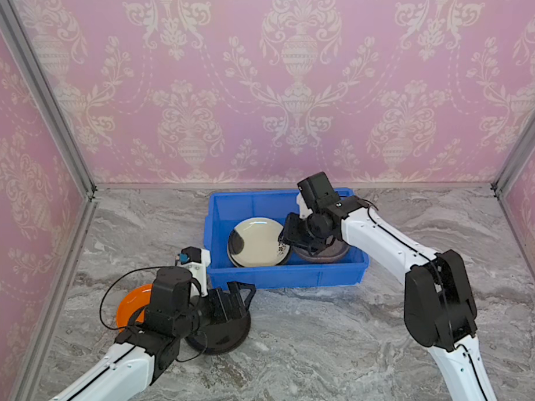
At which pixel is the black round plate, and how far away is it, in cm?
(212, 340), 91.9 cm
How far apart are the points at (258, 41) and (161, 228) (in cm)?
53.1
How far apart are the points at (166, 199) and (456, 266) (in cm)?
82.0
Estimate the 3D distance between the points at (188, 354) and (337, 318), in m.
0.34
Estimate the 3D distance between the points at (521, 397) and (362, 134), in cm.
69.5
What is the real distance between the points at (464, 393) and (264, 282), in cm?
50.5
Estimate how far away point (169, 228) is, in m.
1.15
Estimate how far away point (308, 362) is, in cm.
91.2
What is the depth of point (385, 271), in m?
1.05
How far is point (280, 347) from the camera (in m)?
0.93
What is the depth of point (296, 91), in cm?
103.6
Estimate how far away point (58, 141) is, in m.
1.11
